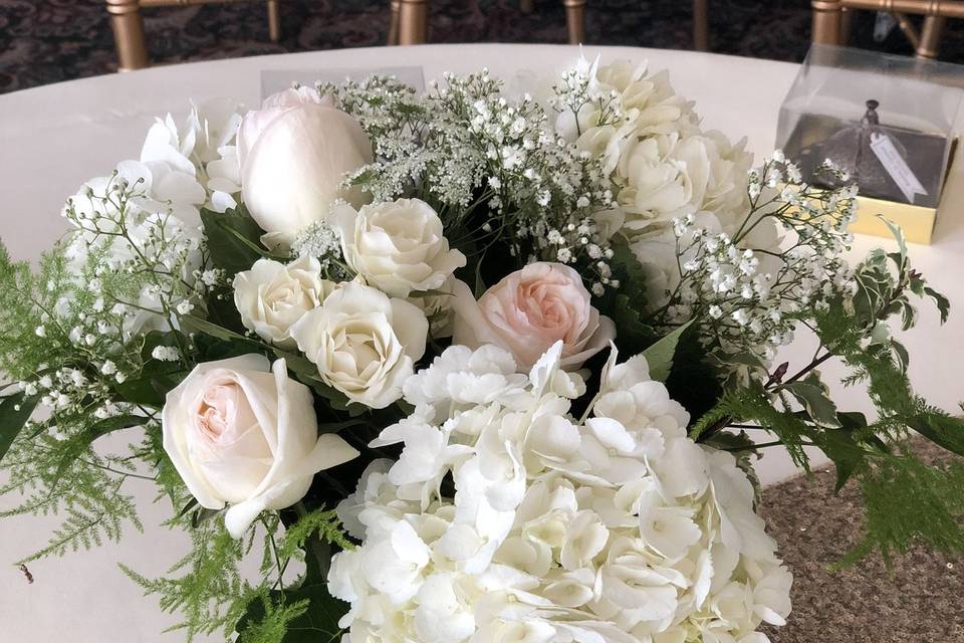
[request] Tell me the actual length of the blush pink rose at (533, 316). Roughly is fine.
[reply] 73 mm
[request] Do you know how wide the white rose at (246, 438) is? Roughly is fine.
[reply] 70 mm
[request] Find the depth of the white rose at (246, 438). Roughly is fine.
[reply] 653 mm
